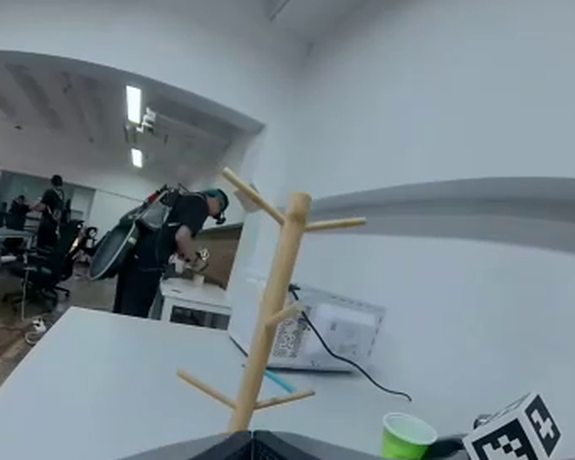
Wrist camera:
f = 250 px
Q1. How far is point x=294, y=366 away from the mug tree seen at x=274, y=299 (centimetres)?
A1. Best guess: 52.3 centimetres.

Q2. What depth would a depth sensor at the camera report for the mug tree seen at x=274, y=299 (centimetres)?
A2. Roughly 22.1 centimetres from the viewpoint.

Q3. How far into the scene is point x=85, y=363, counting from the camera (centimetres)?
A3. Looks like 35.1 centimetres.

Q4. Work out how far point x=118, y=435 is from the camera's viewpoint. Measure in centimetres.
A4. Roughly 21.1 centimetres from the viewpoint.

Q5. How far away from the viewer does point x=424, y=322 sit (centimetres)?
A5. Its depth is about 86.5 centimetres.

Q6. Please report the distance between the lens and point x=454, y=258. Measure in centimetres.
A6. Maybe 87.8 centimetres.

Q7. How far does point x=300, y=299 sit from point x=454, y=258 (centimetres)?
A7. They're about 62.8 centimetres apart.

